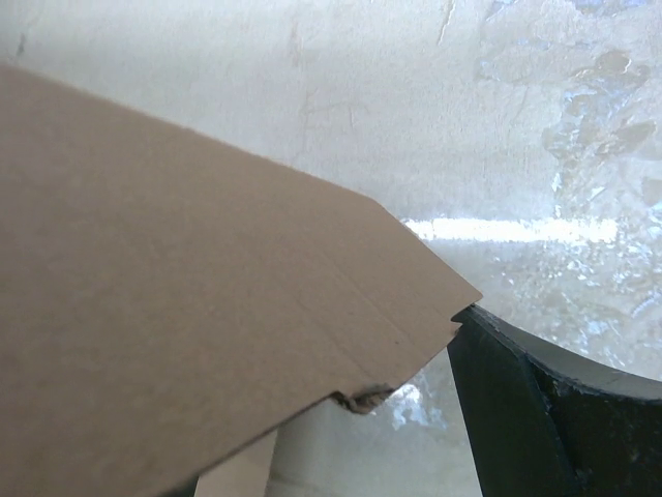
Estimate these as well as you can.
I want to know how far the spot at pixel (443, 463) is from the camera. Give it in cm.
About 21.5 cm from the camera.

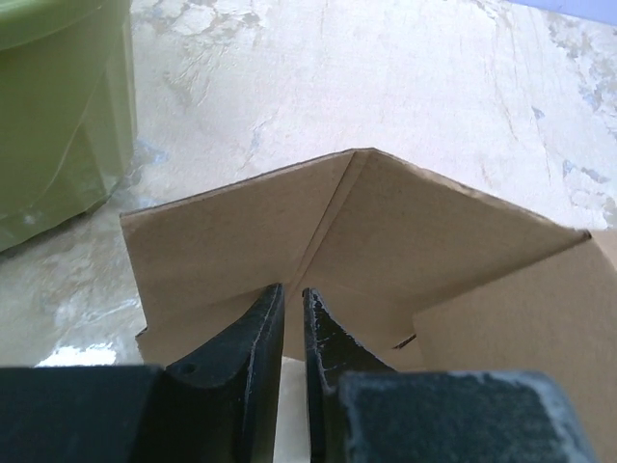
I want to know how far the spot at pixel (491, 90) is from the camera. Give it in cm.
About 40.9 cm from the camera.

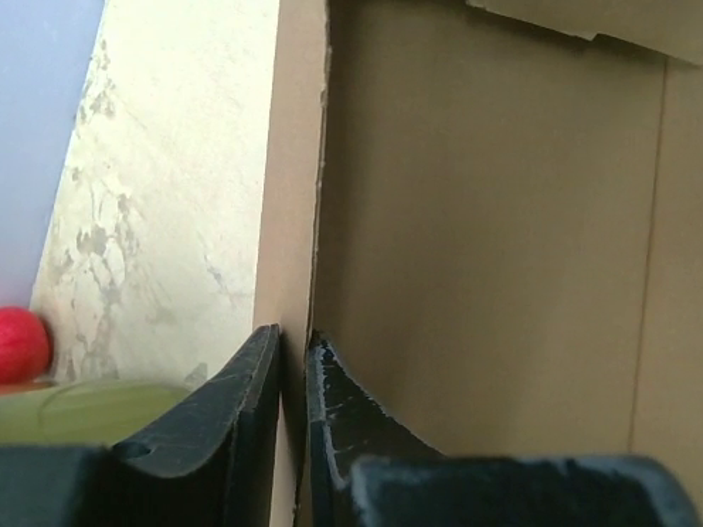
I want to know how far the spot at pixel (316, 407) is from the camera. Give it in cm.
About 9.2 cm from the camera.

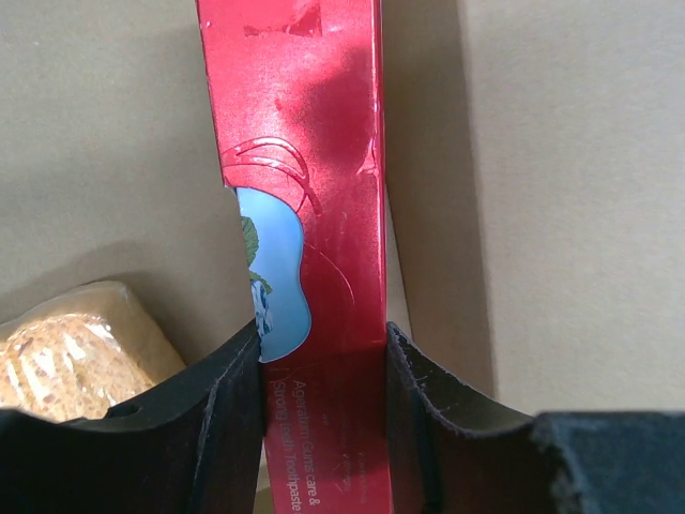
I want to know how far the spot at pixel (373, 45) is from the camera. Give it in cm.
About 9.6 cm from the camera.

